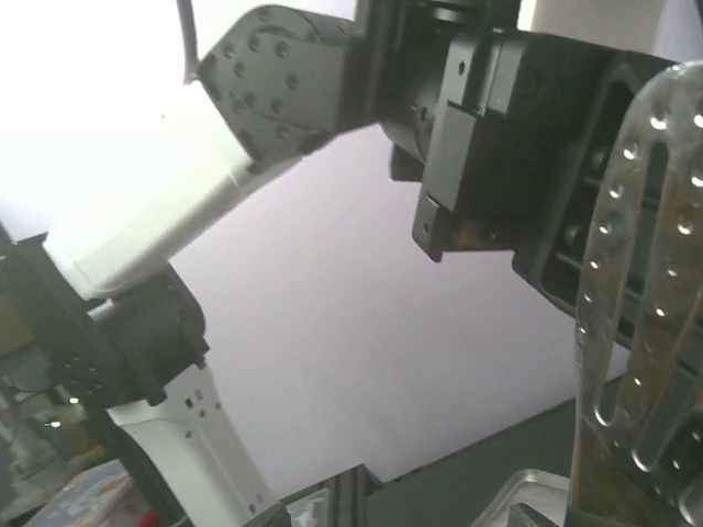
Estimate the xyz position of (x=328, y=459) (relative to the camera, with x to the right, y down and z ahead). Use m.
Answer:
(-0.034, 0.309, 0.752)

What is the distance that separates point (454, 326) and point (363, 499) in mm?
278

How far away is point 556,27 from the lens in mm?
118

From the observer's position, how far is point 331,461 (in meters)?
0.753

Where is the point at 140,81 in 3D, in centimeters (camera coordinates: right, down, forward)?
(-27.4, -23.7, 64.2)

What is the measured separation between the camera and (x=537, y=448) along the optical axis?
600 millimetres

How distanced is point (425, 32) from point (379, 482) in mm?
708

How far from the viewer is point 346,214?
672 mm

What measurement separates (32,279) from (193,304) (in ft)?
0.352

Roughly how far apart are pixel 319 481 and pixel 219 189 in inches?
25.01

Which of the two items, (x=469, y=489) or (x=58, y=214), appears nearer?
(x=469, y=489)

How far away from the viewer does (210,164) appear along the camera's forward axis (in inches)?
9.82

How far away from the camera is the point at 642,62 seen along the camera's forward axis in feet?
0.341

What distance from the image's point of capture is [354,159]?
2.156 ft

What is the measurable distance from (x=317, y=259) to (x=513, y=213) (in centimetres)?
56.2

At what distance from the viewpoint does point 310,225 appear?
2.217 ft

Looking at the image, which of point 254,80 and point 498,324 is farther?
point 498,324

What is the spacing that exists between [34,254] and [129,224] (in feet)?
0.257

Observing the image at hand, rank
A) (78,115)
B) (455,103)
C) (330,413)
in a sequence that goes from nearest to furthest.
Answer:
1. (455,103)
2. (78,115)
3. (330,413)

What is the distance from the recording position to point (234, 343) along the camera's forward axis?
714 millimetres

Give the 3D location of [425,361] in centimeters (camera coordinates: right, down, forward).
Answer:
(11.4, 14.9, 71.4)

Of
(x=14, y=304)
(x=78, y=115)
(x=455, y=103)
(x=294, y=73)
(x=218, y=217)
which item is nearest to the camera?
(x=455, y=103)
